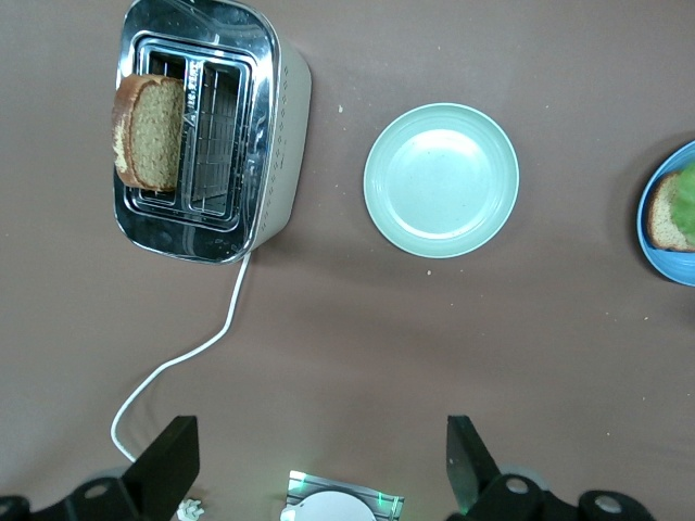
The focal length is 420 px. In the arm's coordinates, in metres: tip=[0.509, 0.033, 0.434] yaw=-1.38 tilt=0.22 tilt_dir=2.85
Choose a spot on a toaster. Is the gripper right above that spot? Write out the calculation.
Toaster: pixel (247, 81)
Spot straight below the gripper: (375, 224)
Error right in the image ~ -0.109 m
Error up in the image ~ 0.160 m
Image right, in the arm's axes = (cos(yaw), sin(yaw)) = (cos(-1.38), sin(-1.38)) = (0.190, -0.982)
Image up, in the arm's axes = (-sin(yaw), cos(yaw)) = (0.982, 0.190)
Move = error right * image right + error up * image up = -0.109 * (0.190, -0.982) + 0.160 * (0.982, 0.190) = (0.136, 0.137) m
Target = tip + move = (0.509, 0.033) + (0.136, 0.137) = (0.645, 0.170) m
Distance to move = sqrt(0.136**2 + 0.137**2) = 0.193 m
Lined up (within 0.02 m)? 0.193 >= 0.02, so no
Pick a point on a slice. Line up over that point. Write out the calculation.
Slice: pixel (148, 103)
Spot straight below the gripper: (375, 224)
Error right in the image ~ -0.191 m
Error up in the image ~ 0.143 m
Image right, in the arm's axes = (cos(yaw), sin(yaw)) = (cos(-1.38), sin(-1.38)) = (0.190, -0.982)
Image up, in the arm's axes = (-sin(yaw), cos(yaw)) = (0.982, 0.190)
Move = error right * image right + error up * image up = -0.191 * (0.190, -0.982) + 0.143 * (0.982, 0.190) = (0.104, 0.215) m
Target = tip + move = (0.509, 0.033) + (0.104, 0.215) = (0.613, 0.248) m
Distance to move = sqrt(0.104**2 + 0.215**2) = 0.239 m
Lined up before moving (within 0.02 m)? 0.239 >= 0.02, so no
